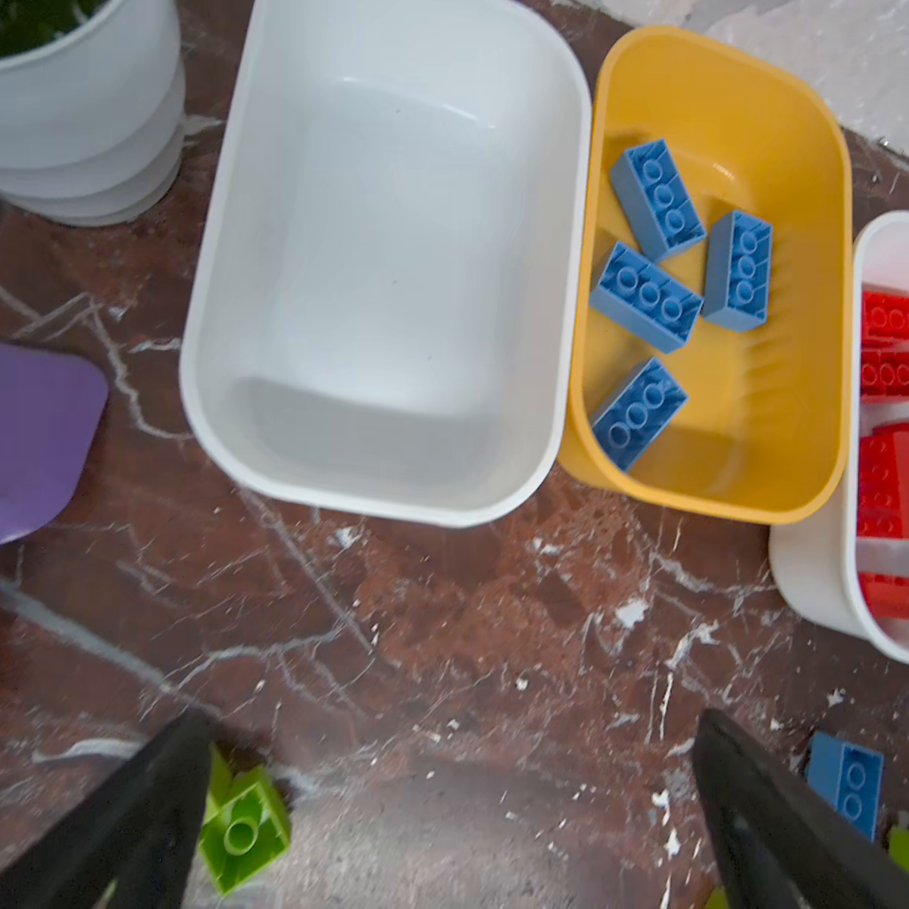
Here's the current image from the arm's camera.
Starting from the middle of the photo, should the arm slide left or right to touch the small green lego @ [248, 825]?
left
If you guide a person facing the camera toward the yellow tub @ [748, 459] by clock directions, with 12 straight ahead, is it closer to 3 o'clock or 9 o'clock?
9 o'clock
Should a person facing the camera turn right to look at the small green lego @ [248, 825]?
yes
